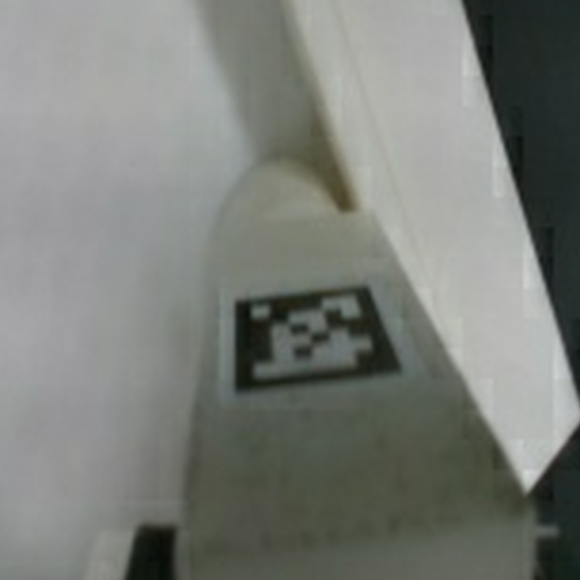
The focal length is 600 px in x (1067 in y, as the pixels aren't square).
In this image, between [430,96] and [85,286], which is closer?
[430,96]

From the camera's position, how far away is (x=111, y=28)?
4.94 inches

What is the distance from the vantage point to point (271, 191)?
124 millimetres

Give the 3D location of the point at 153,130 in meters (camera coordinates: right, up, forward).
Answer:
(-0.030, 0.020, 0.130)

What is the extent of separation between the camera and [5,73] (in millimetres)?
124

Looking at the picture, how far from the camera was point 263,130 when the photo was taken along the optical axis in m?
0.13

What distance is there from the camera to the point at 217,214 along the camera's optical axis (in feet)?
0.45

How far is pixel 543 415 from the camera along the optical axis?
128mm

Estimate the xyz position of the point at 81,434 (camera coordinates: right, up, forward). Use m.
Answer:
(-0.048, -0.019, 0.140)

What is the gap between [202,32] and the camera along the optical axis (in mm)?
129

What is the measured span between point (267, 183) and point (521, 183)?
0.220 ft

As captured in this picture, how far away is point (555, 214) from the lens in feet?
0.50

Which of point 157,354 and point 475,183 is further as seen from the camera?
point 157,354

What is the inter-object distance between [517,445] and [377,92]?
5.3 centimetres

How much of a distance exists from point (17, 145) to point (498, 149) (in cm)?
9.9

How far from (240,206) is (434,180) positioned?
41mm

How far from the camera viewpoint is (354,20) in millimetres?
108

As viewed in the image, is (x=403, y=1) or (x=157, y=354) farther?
(x=157, y=354)

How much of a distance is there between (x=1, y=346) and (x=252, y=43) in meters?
0.07

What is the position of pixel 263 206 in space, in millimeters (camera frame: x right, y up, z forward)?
(-5, 10, 122)

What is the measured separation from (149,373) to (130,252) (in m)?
0.02
